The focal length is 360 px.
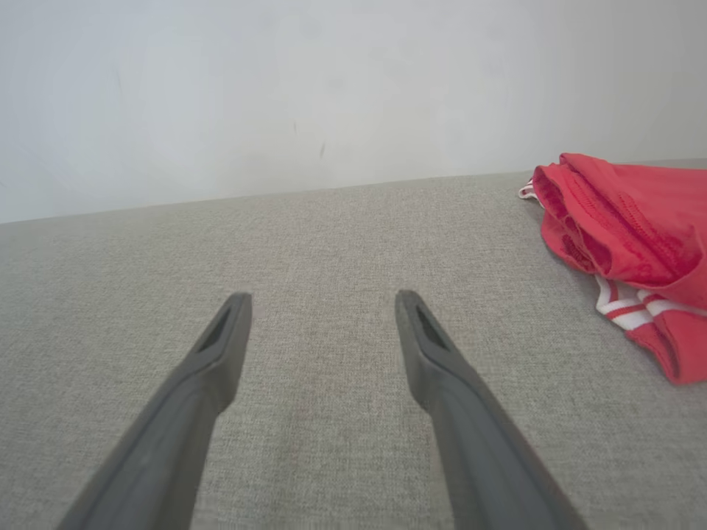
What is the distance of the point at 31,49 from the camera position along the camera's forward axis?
0.478 m

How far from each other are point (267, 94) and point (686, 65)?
0.500 meters

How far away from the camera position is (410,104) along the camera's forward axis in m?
0.478

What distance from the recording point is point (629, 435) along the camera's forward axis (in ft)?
0.421

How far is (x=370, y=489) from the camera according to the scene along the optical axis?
0.403 ft

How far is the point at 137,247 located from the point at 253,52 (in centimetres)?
30.6

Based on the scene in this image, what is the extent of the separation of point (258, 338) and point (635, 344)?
178 millimetres

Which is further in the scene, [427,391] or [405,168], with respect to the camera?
[405,168]

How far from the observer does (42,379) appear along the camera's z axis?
18.1 cm

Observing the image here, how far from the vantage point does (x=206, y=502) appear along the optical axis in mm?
124

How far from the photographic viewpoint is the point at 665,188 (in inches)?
9.04

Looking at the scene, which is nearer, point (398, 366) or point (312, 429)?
point (312, 429)

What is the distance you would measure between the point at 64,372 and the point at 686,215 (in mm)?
334

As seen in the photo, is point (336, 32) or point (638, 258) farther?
point (336, 32)

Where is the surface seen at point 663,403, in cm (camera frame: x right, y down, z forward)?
(12.1, 5.4, 13.7)

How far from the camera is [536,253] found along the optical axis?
0.733 feet

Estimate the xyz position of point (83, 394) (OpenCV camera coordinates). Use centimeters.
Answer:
(-13.7, 6.5, 16.9)
